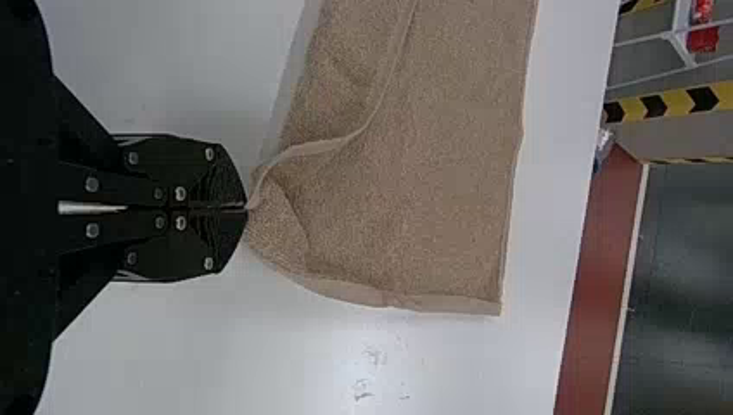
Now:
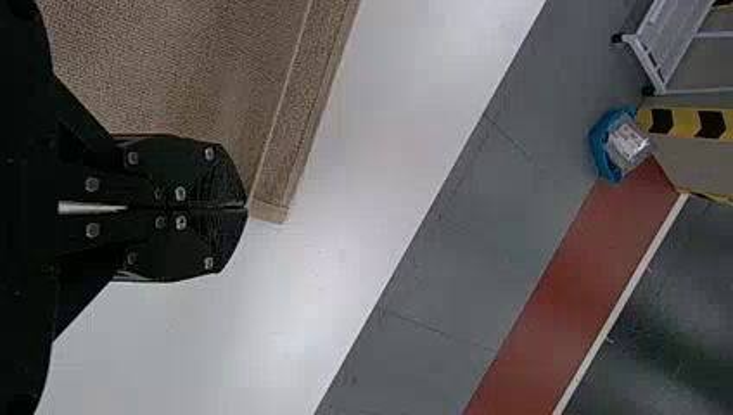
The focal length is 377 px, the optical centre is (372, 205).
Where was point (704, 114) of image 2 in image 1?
[646, 100]
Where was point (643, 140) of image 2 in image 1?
[606, 131]
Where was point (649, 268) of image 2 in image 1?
[640, 236]
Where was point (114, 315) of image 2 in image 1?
[461, 378]
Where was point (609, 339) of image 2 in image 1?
[630, 309]
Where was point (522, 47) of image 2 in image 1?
hidden
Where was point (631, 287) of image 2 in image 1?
[632, 257]
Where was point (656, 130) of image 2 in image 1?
[611, 120]
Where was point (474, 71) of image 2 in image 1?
[585, 151]
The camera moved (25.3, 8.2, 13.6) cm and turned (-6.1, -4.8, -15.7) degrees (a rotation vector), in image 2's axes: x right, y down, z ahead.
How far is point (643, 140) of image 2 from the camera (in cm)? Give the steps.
In image 1: (606, 131)
Lens distortion: small
With the camera's turn undone = (606, 131) rotated by (6.1, 4.8, 15.7) degrees = (675, 160)
Parallax in x = 675 - 643 = 32 px
Pixels from centre = 675 - 372 = 303 px
Depth = (focal length * move right - pixels from centre * move ahead) / parallax = (377 * 25.3 - 303 * 13.6) / 32 = (9538.1 - 4120.8) / 32 = 5417.3 / 32 = 169.3 cm
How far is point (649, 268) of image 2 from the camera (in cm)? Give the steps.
In image 1: (640, 236)
Lens distortion: small
With the camera's turn undone = (640, 236) rotated by (6.1, 4.8, 15.7) degrees = (672, 276)
Parallax in x = 672 - 649 = 23 px
Pixels from centre = 672 - 372 = 300 px
Depth = (focal length * move right - pixels from centre * move ahead) / parallax = (377 * 25.3 - 300 * 13.6) / 23 = (9538.1 - 4080) / 23 = 5458.1 / 23 = 237.3 cm
